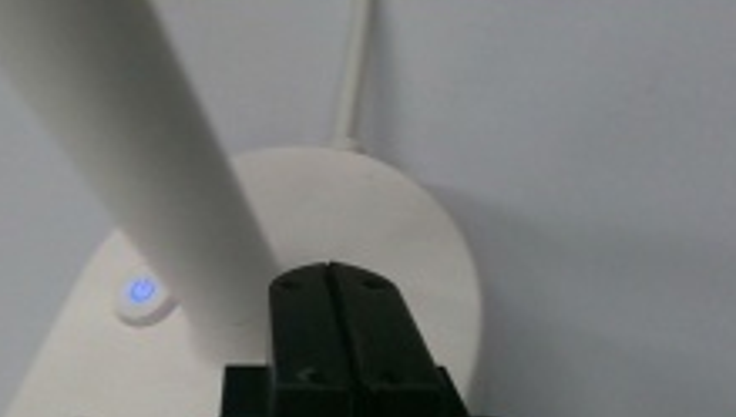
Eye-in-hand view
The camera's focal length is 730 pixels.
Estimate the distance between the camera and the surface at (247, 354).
14.8 cm.
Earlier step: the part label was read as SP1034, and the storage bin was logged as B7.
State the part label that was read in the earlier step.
The part label was read as SP1034.
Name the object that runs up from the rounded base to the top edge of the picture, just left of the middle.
A pale cable
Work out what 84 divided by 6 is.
84 divided by 6 is 14.
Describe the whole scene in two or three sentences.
A white device with a rounded base and a thick, slanted post sits on a plain pale grey surface. A glowing blue power symbol is visible on a small round button, and a pale cable runs from the back of the base. The closed black jaws of a gripper reach in from the bottom edge.
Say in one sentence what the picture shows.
The picture shows a black gripper over the base of a white device that has a thick post, a lit power button and a cable.
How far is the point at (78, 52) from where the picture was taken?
The depth is 8.8 cm.
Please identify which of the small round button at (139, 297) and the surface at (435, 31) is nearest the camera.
The small round button at (139, 297), I think.
